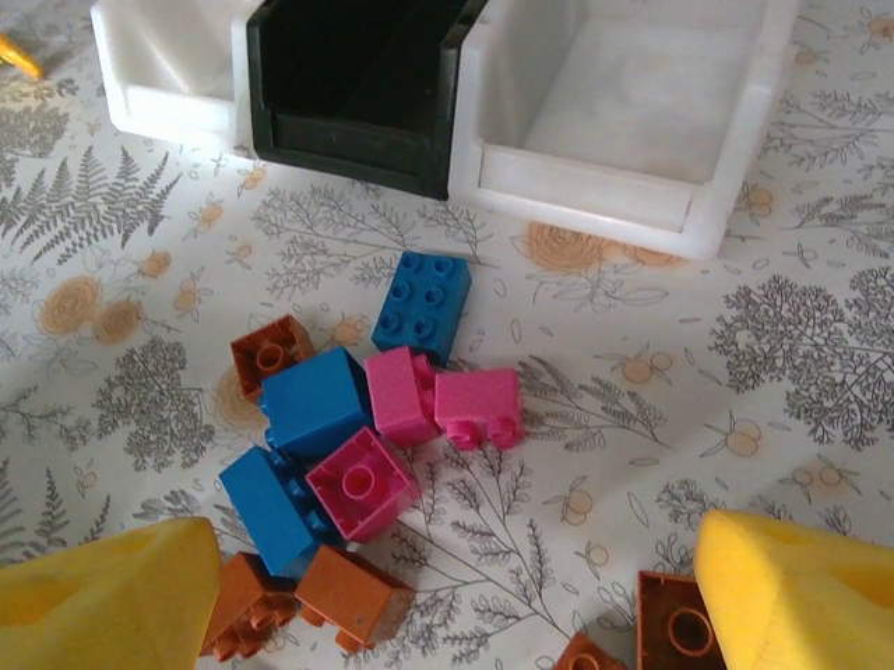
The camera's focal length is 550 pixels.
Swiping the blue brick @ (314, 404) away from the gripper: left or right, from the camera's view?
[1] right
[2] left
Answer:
2
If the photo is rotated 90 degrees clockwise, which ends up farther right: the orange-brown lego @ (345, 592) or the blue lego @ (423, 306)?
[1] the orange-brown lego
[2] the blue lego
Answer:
2
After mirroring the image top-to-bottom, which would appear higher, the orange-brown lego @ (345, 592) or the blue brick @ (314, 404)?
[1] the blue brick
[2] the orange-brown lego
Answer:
2
